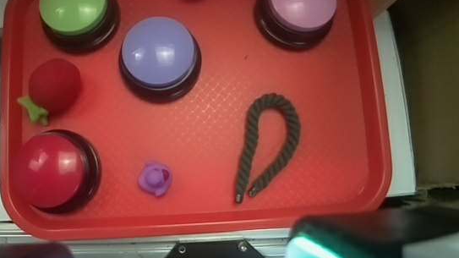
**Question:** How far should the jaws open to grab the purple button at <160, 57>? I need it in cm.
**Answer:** 7.5 centimeters

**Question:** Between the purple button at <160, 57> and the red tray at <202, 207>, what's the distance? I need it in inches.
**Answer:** Around 6.1 inches, point to point.

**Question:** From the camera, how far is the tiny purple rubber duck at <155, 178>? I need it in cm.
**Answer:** Its depth is about 26.8 centimeters.

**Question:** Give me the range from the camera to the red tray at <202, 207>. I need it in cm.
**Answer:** Roughly 28.8 centimeters from the viewpoint.

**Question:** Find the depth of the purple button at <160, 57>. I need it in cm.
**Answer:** Somewhere near 26.2 centimeters.

